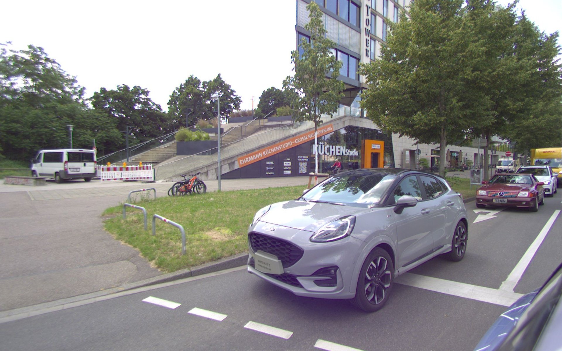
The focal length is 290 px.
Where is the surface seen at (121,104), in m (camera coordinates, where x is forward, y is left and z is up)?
(41.08, 21.99, 9.24)

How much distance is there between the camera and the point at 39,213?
8442mm

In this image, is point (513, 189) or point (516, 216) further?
point (513, 189)

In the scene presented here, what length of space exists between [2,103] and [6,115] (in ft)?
15.5

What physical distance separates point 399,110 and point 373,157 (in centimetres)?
2326

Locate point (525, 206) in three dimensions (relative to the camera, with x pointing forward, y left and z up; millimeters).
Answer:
(9847, -8408, -1105)

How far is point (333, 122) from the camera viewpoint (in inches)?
1192

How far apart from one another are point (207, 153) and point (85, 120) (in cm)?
2501

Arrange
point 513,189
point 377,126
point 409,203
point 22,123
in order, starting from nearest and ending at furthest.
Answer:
1. point 409,203
2. point 513,189
3. point 377,126
4. point 22,123

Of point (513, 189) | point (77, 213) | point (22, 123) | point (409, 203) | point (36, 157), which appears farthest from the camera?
point (22, 123)

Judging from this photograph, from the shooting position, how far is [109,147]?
133ft

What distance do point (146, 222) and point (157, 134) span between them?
44.9 m

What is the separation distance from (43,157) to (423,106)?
24.3 meters

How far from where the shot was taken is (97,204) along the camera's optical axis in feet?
34.0

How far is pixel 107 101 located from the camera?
133ft

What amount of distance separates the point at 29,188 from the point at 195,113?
33684mm

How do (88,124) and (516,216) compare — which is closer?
(516,216)

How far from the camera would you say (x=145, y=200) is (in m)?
10.3

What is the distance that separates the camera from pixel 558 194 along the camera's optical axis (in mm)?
15153

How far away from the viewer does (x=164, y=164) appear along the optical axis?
24094 millimetres

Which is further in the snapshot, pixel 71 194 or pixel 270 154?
pixel 270 154

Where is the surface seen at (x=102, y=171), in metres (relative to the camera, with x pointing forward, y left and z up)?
(18.66, 11.24, 0.02)

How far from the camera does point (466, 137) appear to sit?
79.4 ft
